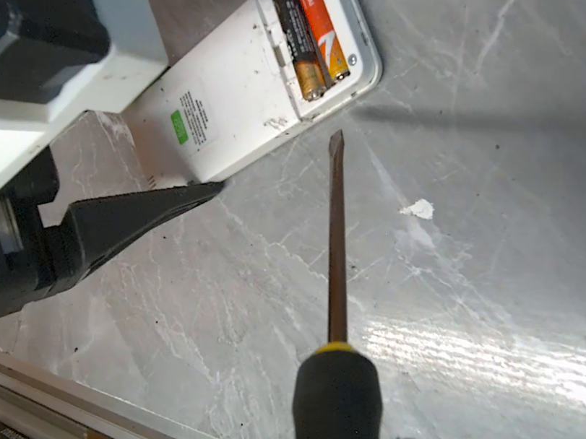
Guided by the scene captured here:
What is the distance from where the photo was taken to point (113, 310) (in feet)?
1.058

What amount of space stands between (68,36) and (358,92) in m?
0.107

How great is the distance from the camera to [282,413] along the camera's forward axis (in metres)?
0.244

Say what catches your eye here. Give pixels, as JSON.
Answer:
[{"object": "screwdriver", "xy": [337, 233]}]

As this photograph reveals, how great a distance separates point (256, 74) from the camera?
204 millimetres

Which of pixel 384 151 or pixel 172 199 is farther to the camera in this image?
pixel 172 199

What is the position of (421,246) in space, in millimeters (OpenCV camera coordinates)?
(51, 9, 187)

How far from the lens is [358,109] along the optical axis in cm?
19.6

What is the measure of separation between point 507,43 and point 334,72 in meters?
0.063

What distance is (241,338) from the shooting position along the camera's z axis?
0.835 feet

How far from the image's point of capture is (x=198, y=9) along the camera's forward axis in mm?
243

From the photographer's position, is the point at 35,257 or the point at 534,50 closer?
the point at 534,50

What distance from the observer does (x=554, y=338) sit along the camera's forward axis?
0.162 meters

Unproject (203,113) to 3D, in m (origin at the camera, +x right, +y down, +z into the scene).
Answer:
(-0.040, -0.046, 0.226)

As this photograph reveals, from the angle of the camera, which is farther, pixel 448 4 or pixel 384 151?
pixel 384 151

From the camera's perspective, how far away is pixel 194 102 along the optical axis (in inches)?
9.01

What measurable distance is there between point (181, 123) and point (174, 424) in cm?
16.7

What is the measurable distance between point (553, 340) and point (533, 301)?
0.044 ft
